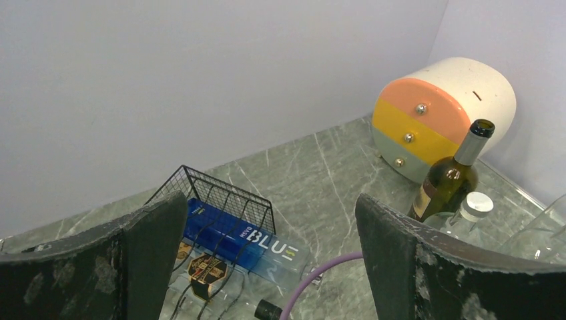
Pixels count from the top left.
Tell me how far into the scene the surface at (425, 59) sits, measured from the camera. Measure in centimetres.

That's 84.0 cm.

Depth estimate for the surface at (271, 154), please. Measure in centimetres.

78.5 cm from the camera.

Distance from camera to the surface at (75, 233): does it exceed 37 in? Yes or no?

no

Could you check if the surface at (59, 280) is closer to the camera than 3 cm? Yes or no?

no

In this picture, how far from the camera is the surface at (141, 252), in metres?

About 0.098 m from the camera.

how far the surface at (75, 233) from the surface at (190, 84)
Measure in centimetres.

Approximately 42.3 cm.

